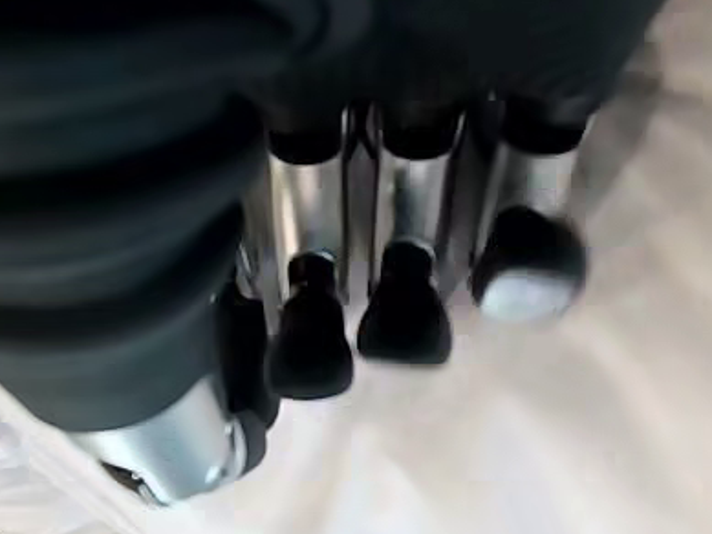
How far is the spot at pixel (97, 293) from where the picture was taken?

~2.5 inches

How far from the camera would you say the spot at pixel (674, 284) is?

~5.5 inches

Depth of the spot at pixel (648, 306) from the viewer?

~5.7 inches

